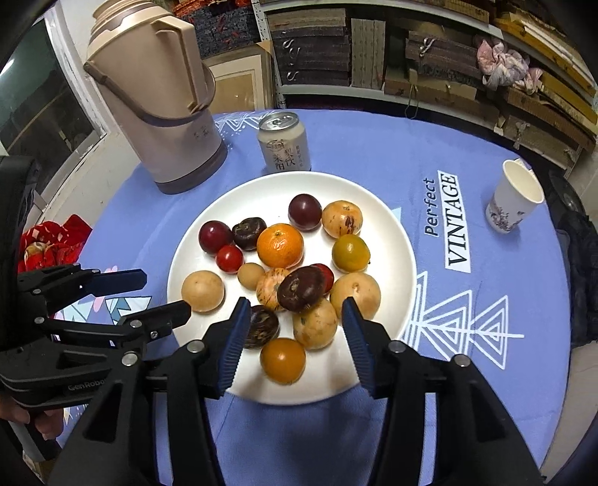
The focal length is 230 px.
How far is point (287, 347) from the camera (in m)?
0.168
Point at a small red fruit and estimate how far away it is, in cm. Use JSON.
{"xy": [229, 257], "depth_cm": 23.3}
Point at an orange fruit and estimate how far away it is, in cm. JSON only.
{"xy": [279, 242], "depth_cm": 21.8}
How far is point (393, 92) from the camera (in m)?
0.866
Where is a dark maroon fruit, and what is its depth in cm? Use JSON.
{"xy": [304, 208], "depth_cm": 24.0}
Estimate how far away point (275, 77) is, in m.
0.994
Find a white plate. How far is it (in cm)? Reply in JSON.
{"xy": [329, 375], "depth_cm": 17.1}
